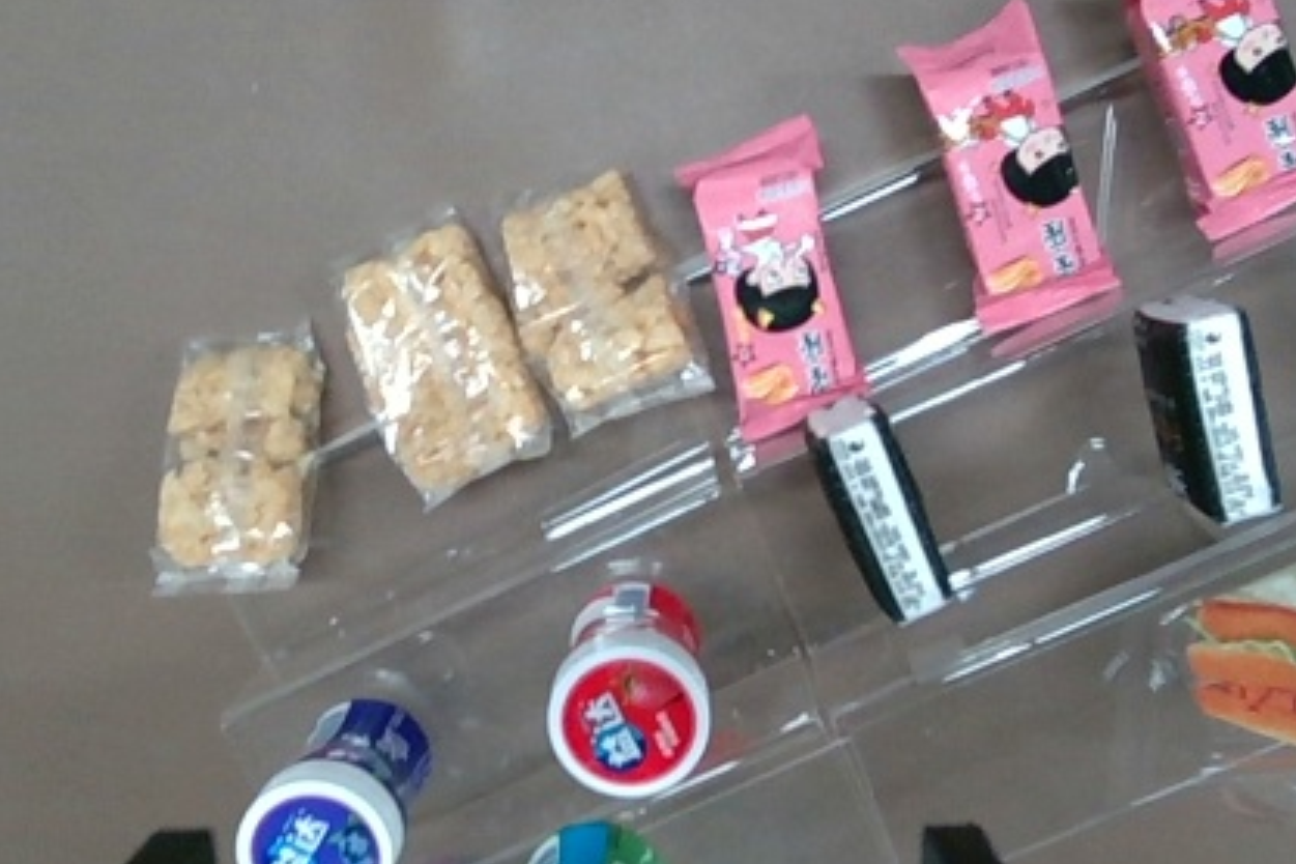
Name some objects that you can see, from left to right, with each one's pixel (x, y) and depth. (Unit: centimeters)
rice cracker packet: [237, 486]; 52.1 cm
rice cracker packet: [449, 386]; 52.2 cm
rice cracker packet: [604, 324]; 50.8 cm
red-labeled white bottle: [629, 716]; 40.5 cm
pink snack packet: [756, 203]; 48.4 cm
black rectangular package: [871, 492]; 42.0 cm
black rectangular package: [1201, 377]; 41.0 cm

